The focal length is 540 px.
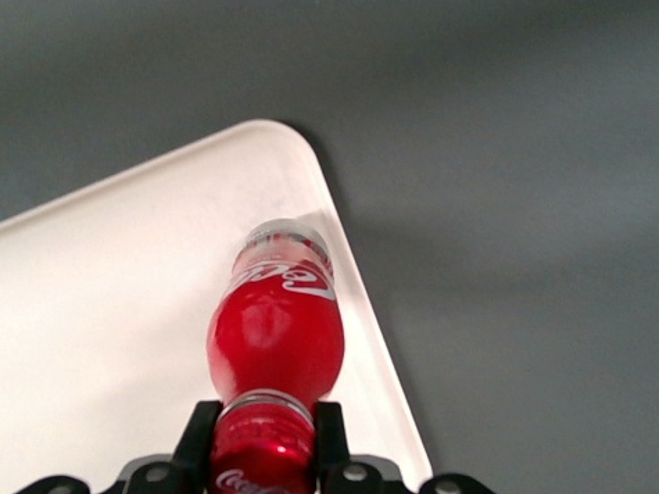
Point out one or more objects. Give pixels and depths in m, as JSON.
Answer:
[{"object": "cream-white tray", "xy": [11, 346], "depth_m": 0.334}, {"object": "coke bottle", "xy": [274, 332], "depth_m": 0.165}]

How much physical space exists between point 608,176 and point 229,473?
27.8 centimetres

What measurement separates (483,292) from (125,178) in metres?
0.225

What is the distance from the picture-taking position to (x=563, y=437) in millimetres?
334

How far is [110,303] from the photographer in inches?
12.92

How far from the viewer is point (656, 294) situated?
1.049 ft

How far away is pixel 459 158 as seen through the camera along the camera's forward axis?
12.27 inches

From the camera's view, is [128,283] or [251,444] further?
[128,283]

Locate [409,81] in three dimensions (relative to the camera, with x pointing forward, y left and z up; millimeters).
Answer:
(306, -45, 94)

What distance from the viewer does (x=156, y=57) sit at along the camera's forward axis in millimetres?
307

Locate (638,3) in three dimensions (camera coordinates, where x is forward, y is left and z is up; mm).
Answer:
(297, -166, 131)

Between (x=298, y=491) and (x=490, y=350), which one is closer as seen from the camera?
(x=298, y=491)

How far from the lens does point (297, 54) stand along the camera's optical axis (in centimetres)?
30.5

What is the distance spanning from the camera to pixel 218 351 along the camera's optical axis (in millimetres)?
171

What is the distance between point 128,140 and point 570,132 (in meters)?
0.256

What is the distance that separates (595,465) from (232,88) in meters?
0.317

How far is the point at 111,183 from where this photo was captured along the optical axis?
1.043 feet
